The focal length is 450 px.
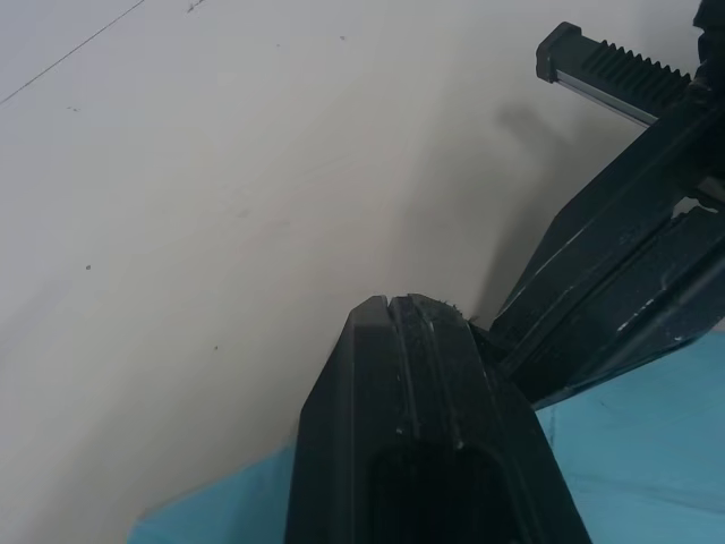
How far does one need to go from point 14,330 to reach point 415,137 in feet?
0.400

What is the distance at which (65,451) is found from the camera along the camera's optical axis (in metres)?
0.092

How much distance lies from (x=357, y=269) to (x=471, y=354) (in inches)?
2.05

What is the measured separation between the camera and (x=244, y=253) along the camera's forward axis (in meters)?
0.119

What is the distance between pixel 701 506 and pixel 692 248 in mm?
46

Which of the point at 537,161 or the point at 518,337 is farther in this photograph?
the point at 537,161

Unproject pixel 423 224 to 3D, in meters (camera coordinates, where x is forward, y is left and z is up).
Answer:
(0.122, -0.016, 0.013)

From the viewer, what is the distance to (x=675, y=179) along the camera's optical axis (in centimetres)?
7.8

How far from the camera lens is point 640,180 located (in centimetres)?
7.9

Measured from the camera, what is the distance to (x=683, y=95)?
0.301 ft

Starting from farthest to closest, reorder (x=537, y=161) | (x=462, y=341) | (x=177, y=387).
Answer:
1. (x=537, y=161)
2. (x=177, y=387)
3. (x=462, y=341)

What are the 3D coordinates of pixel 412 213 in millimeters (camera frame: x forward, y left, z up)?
(124, -14, 16)

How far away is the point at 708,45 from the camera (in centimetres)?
8.8

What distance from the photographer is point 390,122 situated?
14.6 cm

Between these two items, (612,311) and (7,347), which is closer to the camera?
(612,311)

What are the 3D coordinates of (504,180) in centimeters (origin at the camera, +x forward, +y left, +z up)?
(13.0, -4.1, 2.6)

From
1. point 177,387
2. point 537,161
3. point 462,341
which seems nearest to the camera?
point 462,341

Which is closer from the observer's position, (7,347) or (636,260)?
(636,260)

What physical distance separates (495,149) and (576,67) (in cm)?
3.0

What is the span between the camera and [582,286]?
2.99 inches

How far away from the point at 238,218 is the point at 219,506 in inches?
2.89

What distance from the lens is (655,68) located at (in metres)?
0.109
